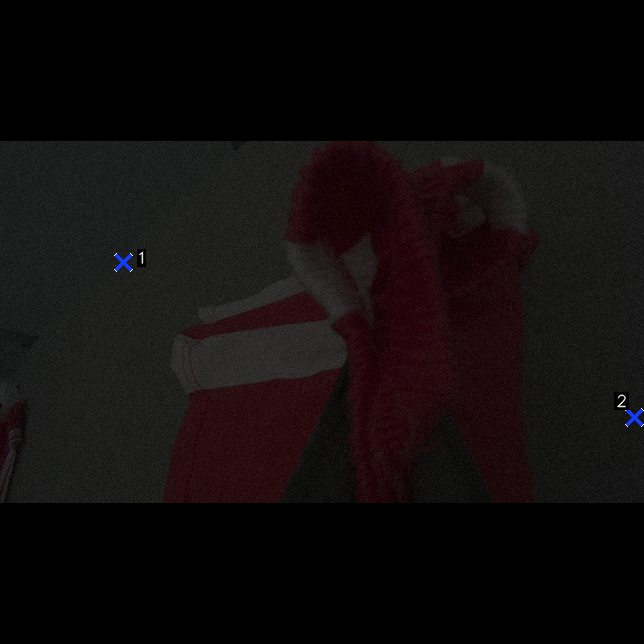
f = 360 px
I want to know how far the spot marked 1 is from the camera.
443 mm
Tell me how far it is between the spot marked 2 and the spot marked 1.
489 mm
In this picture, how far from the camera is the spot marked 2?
114 mm
